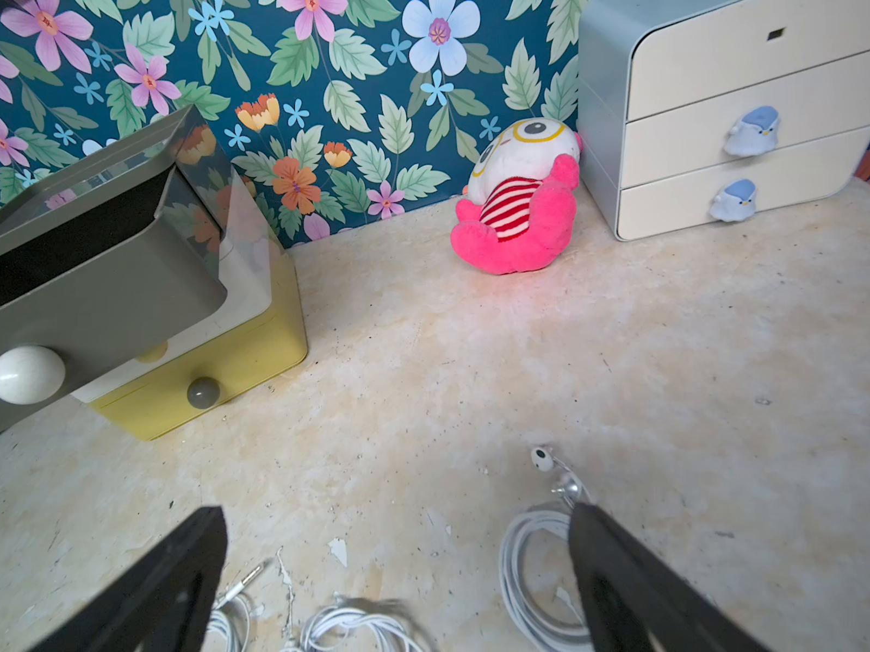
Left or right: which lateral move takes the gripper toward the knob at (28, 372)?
left
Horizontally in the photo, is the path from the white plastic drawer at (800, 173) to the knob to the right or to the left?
left
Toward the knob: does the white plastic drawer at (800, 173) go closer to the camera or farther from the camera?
closer
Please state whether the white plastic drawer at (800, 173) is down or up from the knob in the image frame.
up
